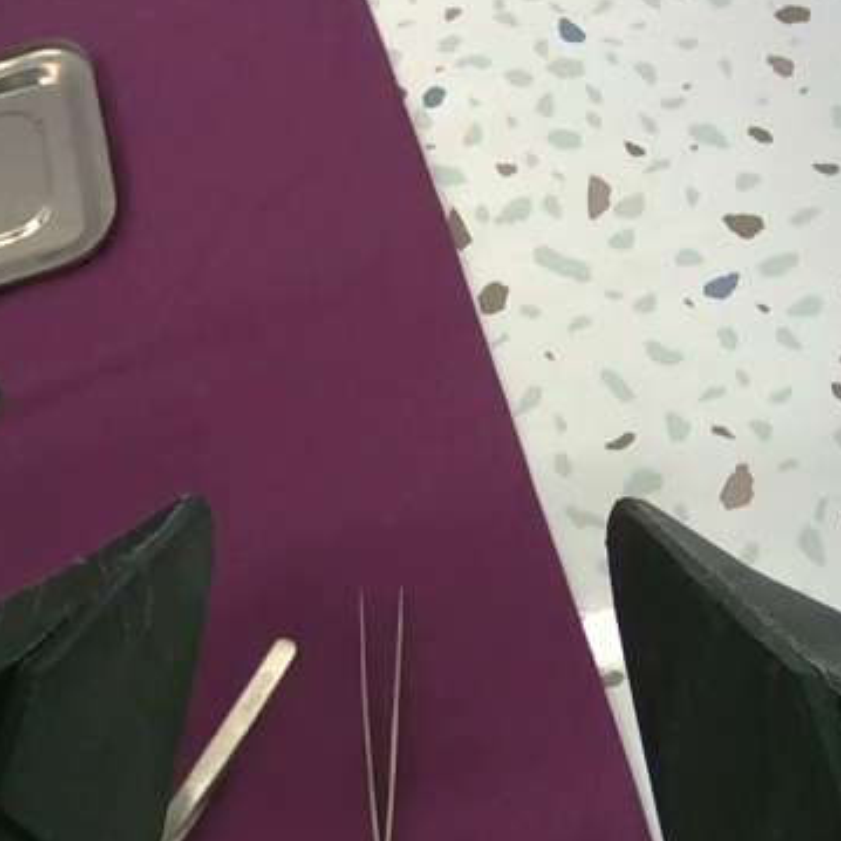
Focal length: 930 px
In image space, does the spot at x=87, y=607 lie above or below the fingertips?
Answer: In the image, the spot at x=87, y=607 is below the fingertips.
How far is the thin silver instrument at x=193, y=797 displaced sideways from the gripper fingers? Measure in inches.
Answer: The lateral offset of the thin silver instrument at x=193, y=797 from the gripper fingertips is 3.4 inches to the left.
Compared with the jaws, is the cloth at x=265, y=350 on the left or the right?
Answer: The lateral correction needed for the cloth at x=265, y=350 is to the left.
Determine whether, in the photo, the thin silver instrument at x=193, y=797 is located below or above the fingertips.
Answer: In the photo, the thin silver instrument at x=193, y=797 is below the fingertips.
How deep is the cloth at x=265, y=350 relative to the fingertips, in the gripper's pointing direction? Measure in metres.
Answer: Moving straight along its axis, the tool tip reaches the level of the cloth at x=265, y=350 after 0.227 metres.
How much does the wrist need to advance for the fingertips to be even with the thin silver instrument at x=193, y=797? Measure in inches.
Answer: The along-axis distance from the fingertips to the thin silver instrument at x=193, y=797 works out to 1.3 inches.
